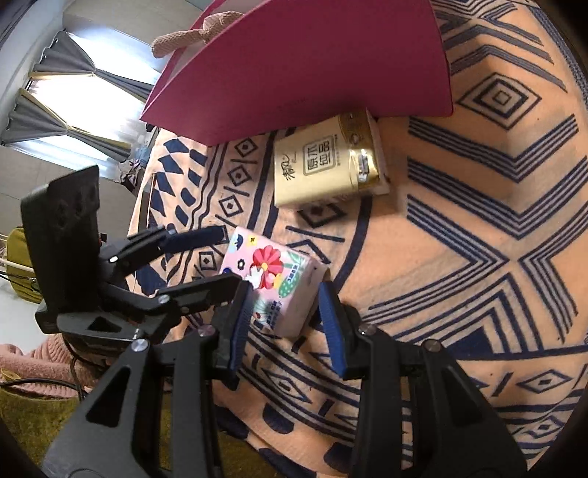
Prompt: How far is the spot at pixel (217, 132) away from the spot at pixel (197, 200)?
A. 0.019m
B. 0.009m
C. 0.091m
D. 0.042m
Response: C.

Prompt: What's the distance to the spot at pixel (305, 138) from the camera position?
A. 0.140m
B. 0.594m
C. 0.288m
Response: A.

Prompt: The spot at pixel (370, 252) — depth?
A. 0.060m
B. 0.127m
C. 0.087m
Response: B.

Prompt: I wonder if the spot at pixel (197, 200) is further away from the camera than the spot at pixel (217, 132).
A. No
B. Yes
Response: B.

